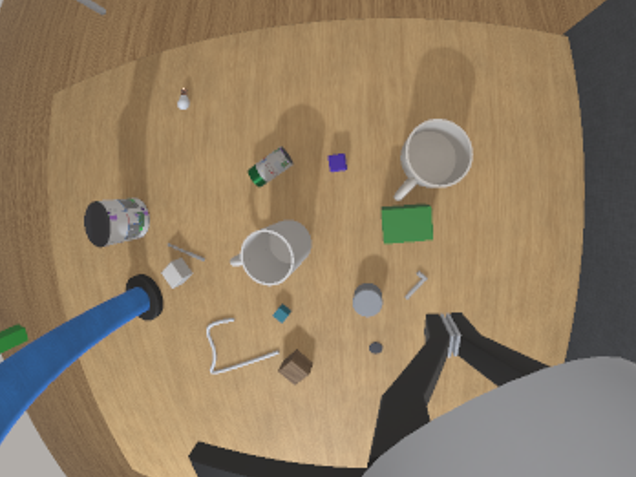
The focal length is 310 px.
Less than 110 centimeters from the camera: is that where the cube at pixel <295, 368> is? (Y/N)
Y
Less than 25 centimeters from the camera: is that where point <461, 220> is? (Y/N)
N
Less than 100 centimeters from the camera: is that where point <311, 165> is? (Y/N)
Y
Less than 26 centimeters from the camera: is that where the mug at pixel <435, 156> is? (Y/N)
N
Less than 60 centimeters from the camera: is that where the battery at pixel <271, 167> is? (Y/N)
Y
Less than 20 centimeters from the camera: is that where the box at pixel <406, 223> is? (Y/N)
N
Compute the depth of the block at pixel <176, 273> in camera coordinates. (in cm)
48.8 centimeters
